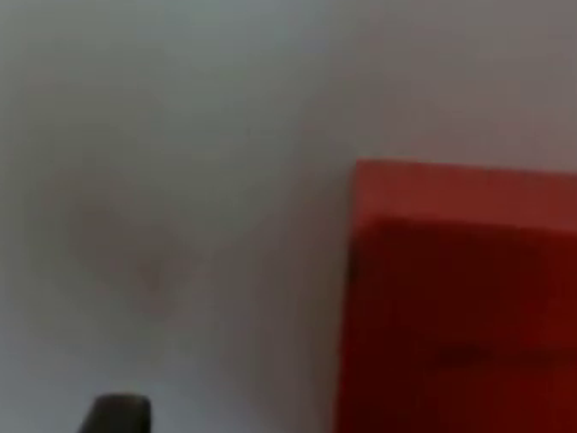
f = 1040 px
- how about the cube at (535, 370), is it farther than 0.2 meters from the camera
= No
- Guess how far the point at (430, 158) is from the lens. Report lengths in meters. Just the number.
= 0.157
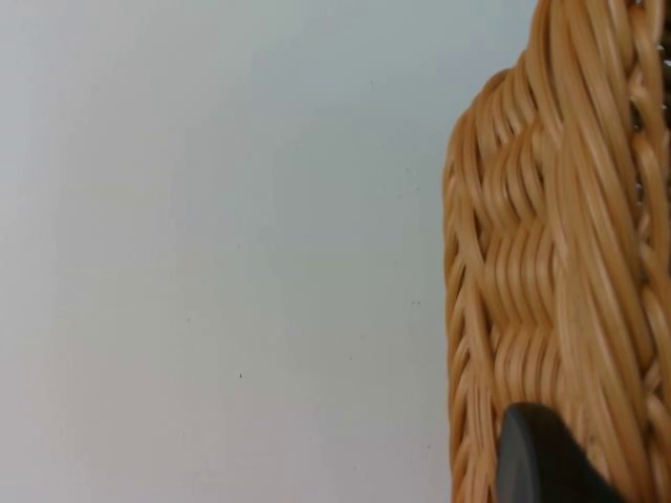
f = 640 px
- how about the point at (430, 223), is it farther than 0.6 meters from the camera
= No
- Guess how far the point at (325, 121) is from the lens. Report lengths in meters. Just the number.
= 0.293
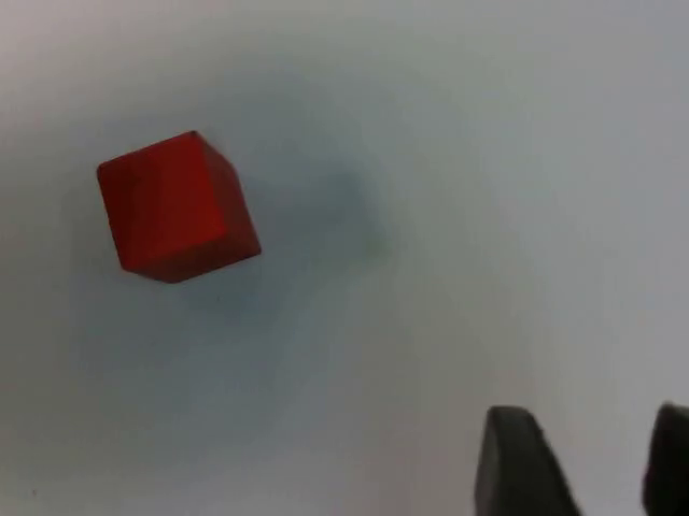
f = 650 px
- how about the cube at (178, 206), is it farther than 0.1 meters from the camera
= Yes
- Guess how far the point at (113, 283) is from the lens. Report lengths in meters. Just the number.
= 0.340
